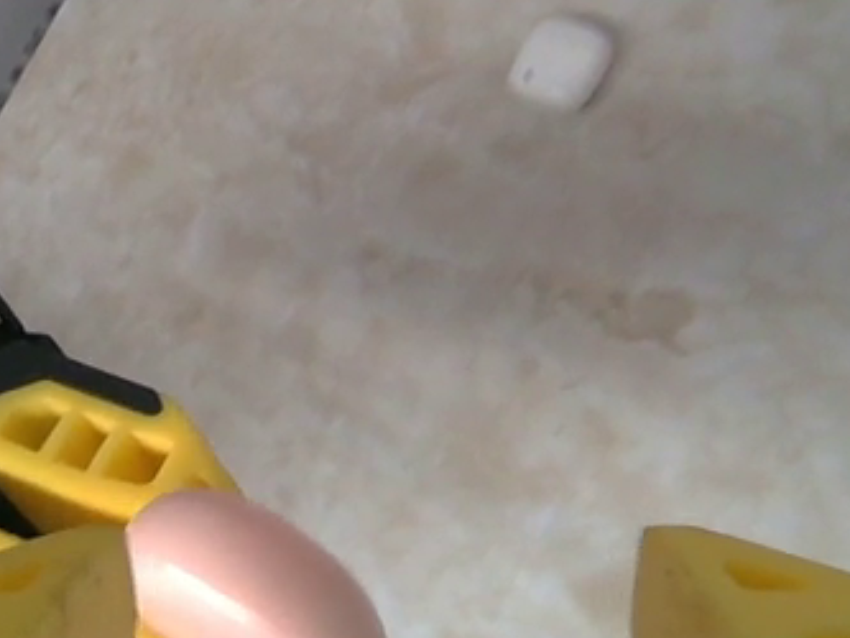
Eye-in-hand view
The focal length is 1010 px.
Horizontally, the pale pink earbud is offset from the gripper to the left.
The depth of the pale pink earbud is 15.2 cm.
